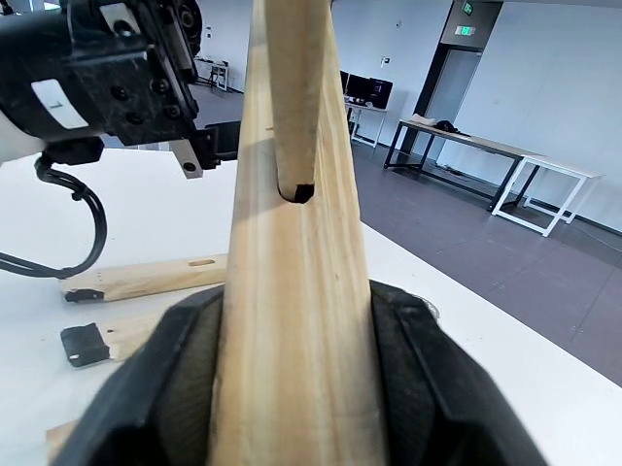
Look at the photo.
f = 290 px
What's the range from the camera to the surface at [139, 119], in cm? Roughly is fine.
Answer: 14 cm.
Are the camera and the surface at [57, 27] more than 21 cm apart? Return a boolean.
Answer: False
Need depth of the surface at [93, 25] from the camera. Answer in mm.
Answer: 121 mm.
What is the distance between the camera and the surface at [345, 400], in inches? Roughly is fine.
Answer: 3 in.
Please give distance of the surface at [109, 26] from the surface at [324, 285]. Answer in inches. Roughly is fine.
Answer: 6 in.
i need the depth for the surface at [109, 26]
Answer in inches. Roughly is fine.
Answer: 5 in.
